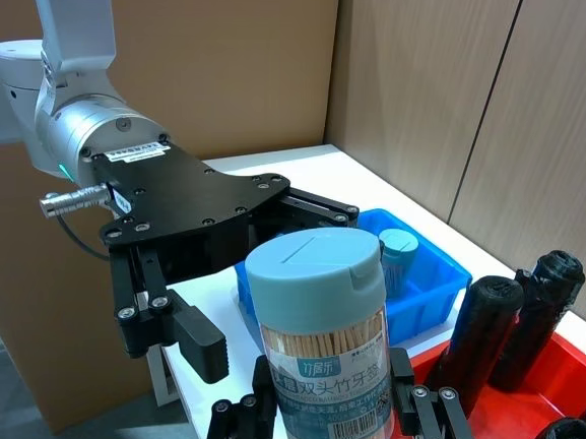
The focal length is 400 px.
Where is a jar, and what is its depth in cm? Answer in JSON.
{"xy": [315, 278], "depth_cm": 11.8}
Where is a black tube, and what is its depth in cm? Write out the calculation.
Pixel: (493, 301)
Edges: (454, 331), (499, 352)
Size in pixels = √((499 - 454)² + (352 - 331)²) = 50 px
Physical size ≈ 3.8 cm
Depth = focal length × physical size / size in pixels = 400 × 3.8 / 50 = 30.4 cm
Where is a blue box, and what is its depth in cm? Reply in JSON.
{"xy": [432, 260], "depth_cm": 50.0}
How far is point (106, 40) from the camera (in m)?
0.208
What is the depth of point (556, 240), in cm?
54.4
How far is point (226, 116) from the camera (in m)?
0.790
